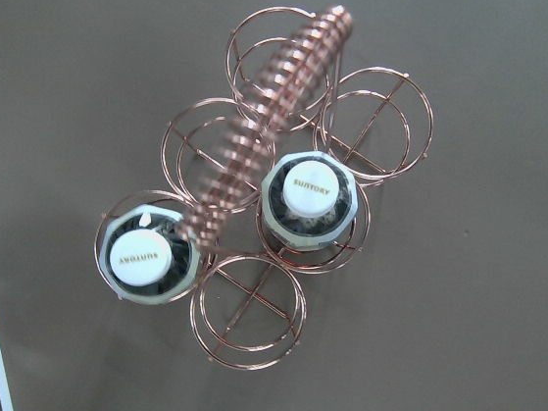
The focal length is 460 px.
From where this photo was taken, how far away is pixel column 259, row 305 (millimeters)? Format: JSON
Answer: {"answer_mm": 462}
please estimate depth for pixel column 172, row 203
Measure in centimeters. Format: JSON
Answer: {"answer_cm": 46.9}
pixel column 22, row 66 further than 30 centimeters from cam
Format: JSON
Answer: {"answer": true}
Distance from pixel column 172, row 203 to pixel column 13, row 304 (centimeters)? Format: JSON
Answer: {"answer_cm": 19.3}
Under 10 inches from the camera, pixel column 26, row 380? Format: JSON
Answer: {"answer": false}
